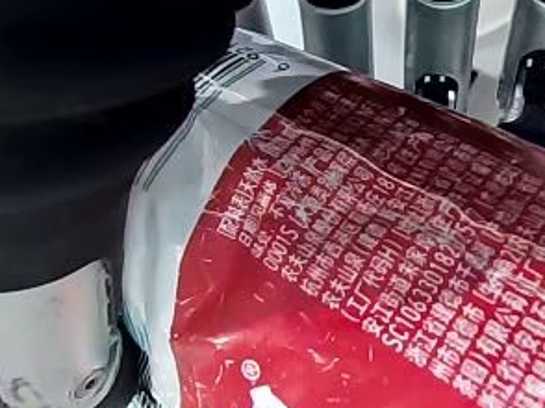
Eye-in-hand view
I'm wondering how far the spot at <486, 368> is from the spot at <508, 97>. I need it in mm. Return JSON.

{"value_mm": 93}

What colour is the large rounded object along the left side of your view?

It is mostly black, with a pale section near the bottom.

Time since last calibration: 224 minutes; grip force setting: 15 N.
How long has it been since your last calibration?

It has been 224 minutes since my last calibration.

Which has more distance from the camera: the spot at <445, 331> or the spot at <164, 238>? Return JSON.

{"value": "spot at <164, 238>"}

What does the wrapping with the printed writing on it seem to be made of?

It seems to be made of thin, shiny plastic film.

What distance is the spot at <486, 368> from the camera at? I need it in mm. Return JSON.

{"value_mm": 65}

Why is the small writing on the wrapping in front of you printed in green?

The small writing isn't green; it is printed in white or a pale colour.

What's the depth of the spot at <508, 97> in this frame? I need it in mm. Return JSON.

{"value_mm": 137}

